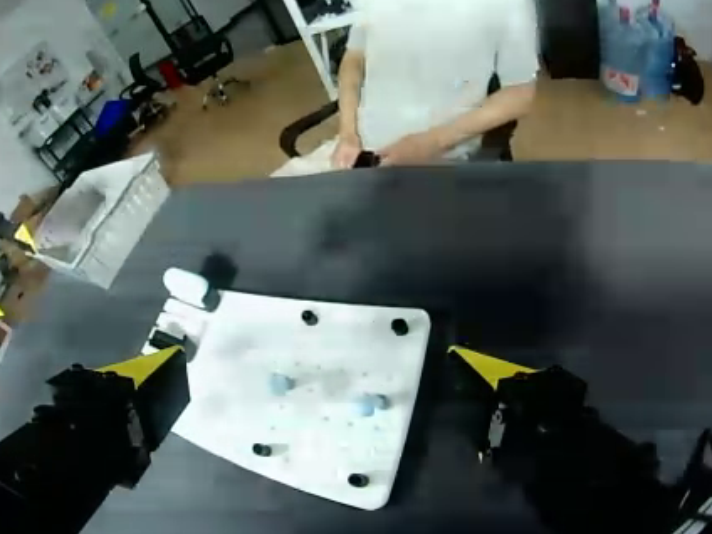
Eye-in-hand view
pixel (439, 266) range from camera = 305 mm
camera-to-pixel (272, 9) distance = 3053 mm
pixel (373, 346) depth (from camera) = 274 mm
nearer the camera, pixel (452, 282) or pixel (222, 103) = pixel (452, 282)
pixel (66, 46) depth from viewpoint = 2742 mm
real distance pixel (439, 266) to pixel (66, 46) = 5281 mm
real distance pixel (452, 282) to pixel (222, 103) = 3203 mm
